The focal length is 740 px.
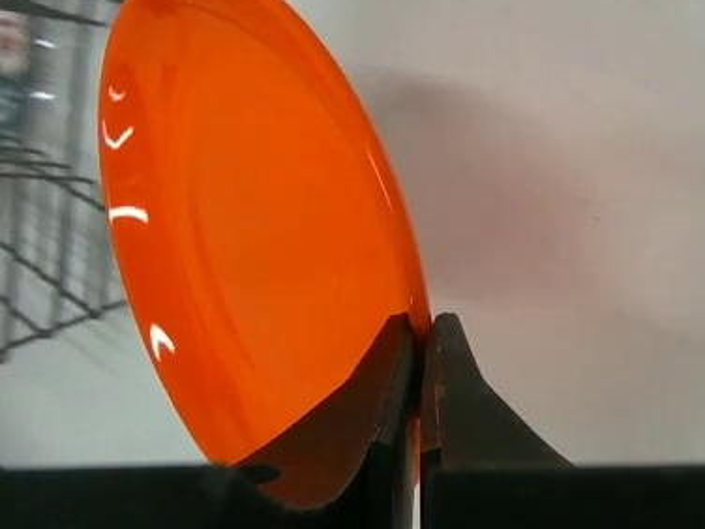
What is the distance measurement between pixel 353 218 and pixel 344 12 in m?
0.165

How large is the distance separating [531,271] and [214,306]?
10.8 cm

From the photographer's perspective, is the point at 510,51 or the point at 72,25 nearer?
the point at 510,51

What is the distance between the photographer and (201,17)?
18.6 cm

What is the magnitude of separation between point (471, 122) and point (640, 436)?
0.124 metres

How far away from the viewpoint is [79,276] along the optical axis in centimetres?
47.5

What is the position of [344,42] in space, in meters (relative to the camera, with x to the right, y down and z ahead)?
(-0.003, -0.093, 0.309)

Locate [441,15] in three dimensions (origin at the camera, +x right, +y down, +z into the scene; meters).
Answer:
(0.033, -0.093, 0.273)

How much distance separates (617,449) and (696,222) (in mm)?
81

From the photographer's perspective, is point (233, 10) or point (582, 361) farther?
point (582, 361)

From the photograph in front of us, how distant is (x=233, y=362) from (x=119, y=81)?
8.8cm

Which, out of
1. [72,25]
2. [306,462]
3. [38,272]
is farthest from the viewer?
[38,272]

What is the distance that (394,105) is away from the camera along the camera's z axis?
0.963 feet

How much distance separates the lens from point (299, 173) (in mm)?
185

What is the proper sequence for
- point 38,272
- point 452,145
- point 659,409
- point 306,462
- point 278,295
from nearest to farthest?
point 306,462
point 278,295
point 659,409
point 452,145
point 38,272

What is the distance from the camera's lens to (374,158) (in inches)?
5.37

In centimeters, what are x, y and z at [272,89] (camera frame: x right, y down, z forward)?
(-1.9, -4.3, 18.3)

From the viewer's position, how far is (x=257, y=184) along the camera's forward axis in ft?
0.655

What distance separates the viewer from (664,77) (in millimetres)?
216

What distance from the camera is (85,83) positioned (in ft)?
1.482

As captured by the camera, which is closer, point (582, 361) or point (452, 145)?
point (582, 361)

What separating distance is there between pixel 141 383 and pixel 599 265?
294 mm

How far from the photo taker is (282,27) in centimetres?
14.9
